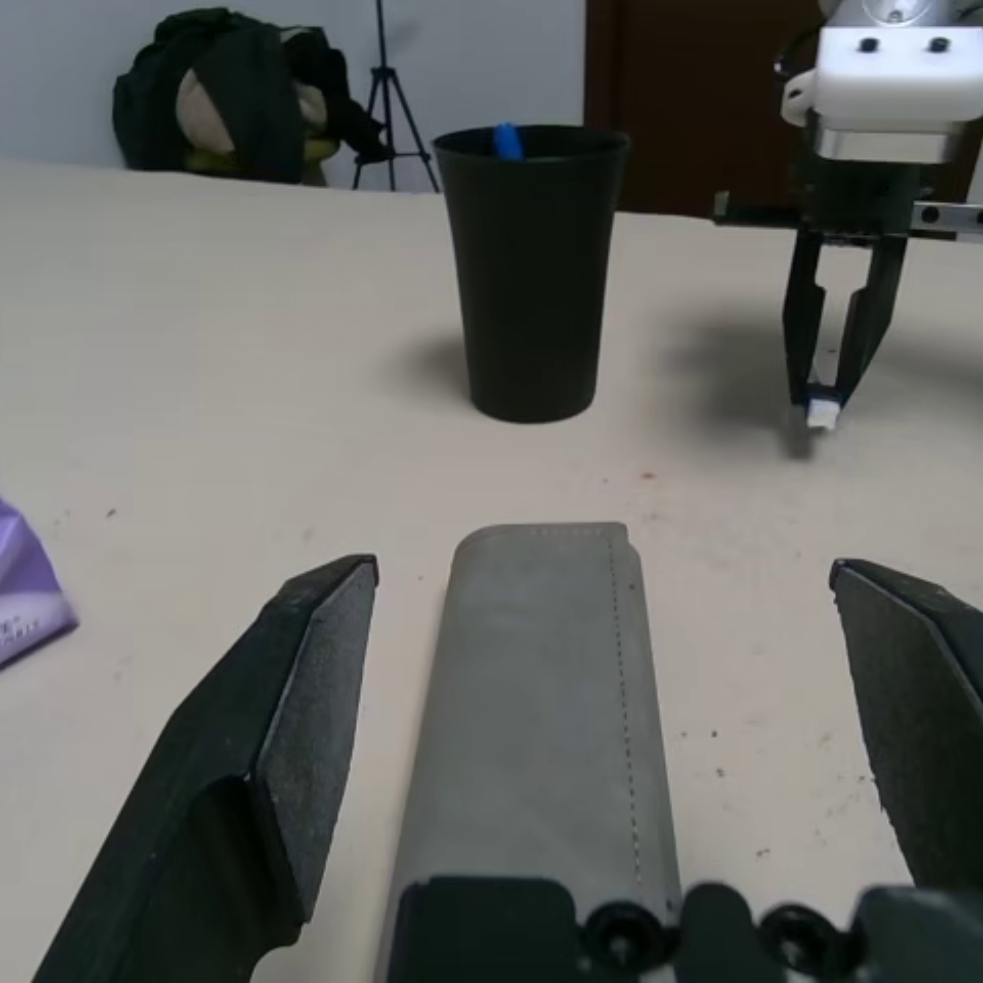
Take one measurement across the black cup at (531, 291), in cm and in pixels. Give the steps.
True size ≈ 13.1 cm
Endpoints: (531, 127), (531, 420)
Apparent size = 420 − 127 = 293 px
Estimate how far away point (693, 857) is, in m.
0.182
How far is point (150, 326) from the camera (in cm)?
46.9
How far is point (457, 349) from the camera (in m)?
0.433
